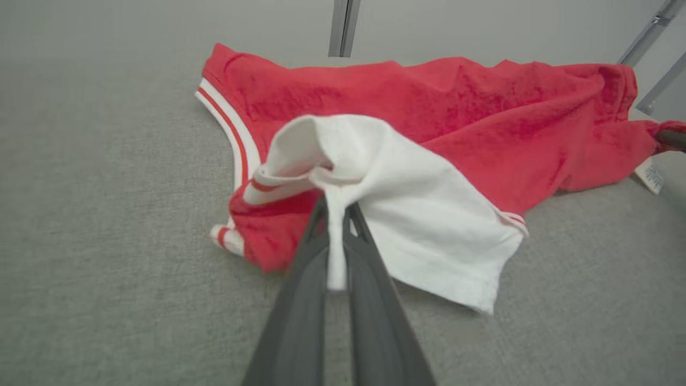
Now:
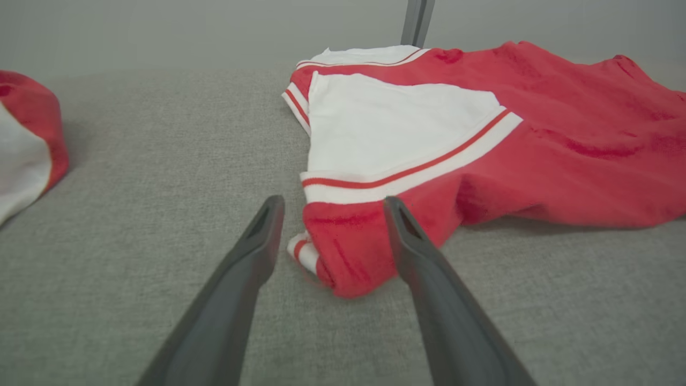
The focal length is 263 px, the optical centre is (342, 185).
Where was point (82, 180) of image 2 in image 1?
out of view
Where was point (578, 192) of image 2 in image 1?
hidden
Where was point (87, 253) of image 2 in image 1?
out of view
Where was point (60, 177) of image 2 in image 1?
out of view
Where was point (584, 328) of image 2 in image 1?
hidden
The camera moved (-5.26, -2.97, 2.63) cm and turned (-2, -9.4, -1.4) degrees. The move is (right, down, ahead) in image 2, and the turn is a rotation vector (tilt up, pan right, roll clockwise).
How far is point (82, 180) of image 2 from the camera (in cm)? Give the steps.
Same point in image 1: out of view, so can't triangulate
Depth by eye ≈ 15.8 cm
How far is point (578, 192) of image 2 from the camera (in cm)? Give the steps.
Same point in image 1: hidden, so can't triangulate
Depth by eye ≈ 15.5 cm
